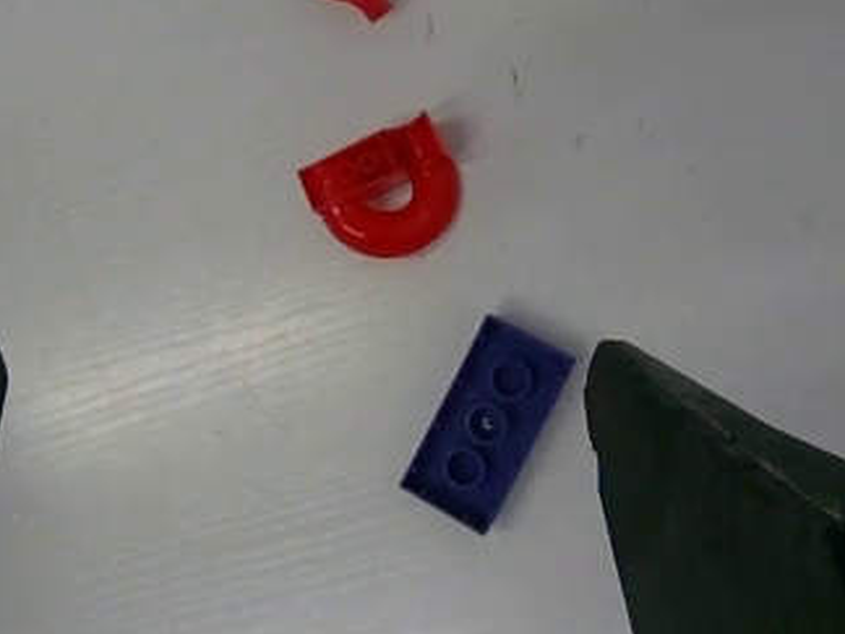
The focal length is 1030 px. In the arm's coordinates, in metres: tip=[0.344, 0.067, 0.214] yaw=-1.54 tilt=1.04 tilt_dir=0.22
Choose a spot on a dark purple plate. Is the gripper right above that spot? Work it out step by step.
Dark purple plate: at (491, 421)
Spot straight below the gripper: (506, 369)
Offset right in the picture ≈ -0.006 m
Offset up in the picture ≈ -0.017 m
Picture right, in the arm's axes = (cos(yaw), sin(yaw)) = (cos(-1.54), sin(-1.54)) = (0.031, -1.000)
Picture up, in the arm's axes = (-sin(yaw), cos(yaw)) = (1.000, 0.031)
Move = offset right × picture right + offset up × picture up = -0.006 × (0.031, -1.000) + (-0.017) × (1.000, 0.031) = (-0.017, 0.005) m
Goal = tip + move = (0.344, 0.067) + (-0.017, 0.005) = (0.327, 0.072) m
Length of the move = √((-0.017)² + 0.005²) = 0.018 m
Lined up (within 0.02 m)? 0.018 < 0.02, so yes
